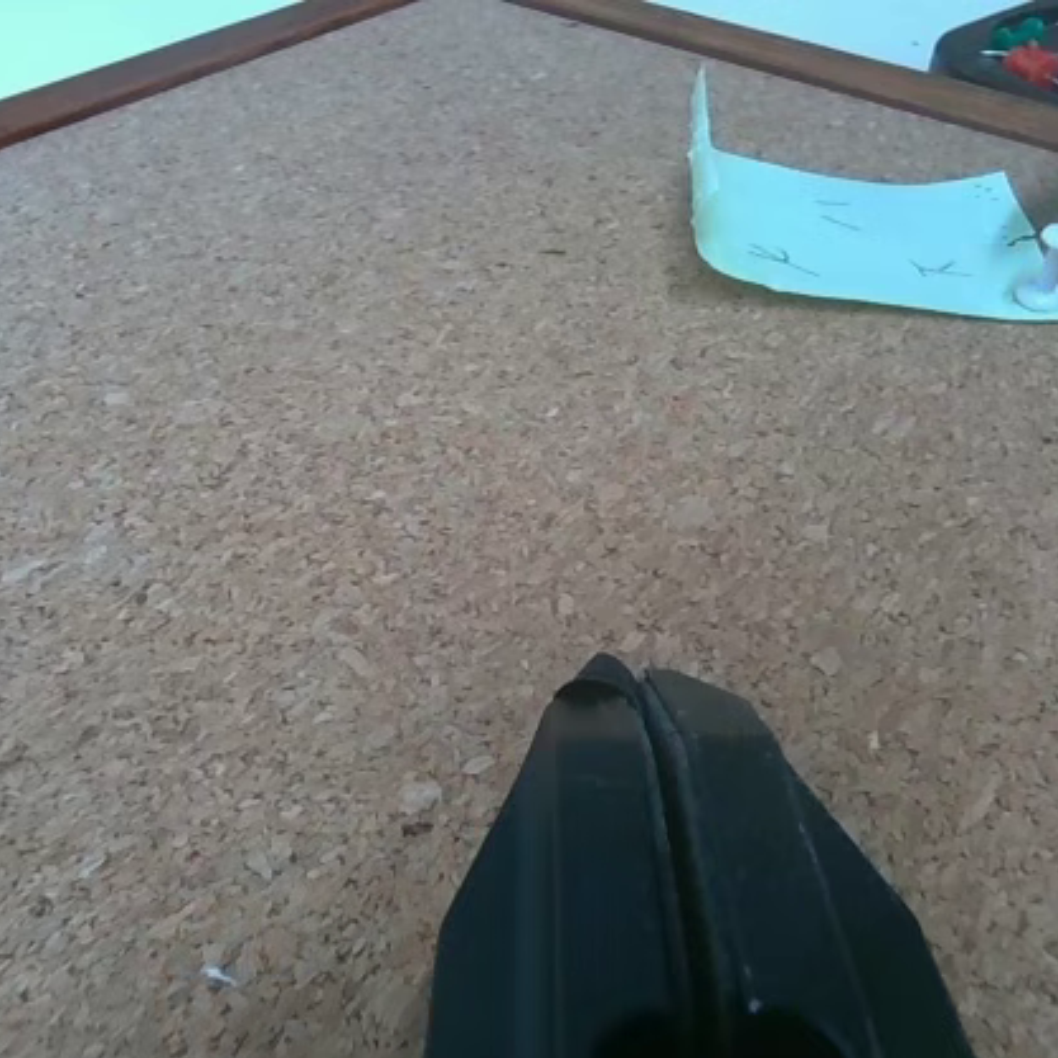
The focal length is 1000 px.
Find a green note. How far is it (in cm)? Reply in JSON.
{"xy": [947, 247], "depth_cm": 17.9}
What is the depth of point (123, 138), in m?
0.210
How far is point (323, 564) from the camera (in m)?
0.124
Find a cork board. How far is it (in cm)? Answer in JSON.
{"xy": [219, 442], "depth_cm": 14.0}
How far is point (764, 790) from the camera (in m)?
0.078
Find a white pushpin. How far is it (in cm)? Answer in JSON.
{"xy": [1038, 293], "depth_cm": 16.6}
